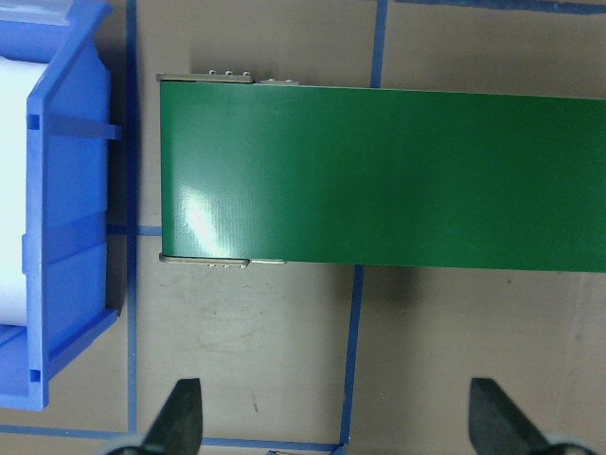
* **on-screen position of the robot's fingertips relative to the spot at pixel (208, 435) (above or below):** Above.
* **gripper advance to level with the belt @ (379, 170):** 228 millimetres.
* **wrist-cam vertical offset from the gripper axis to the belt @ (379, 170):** Up: 83 millimetres.
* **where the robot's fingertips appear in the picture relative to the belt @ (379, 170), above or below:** Below.
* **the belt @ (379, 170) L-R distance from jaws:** Right: 49 millimetres.
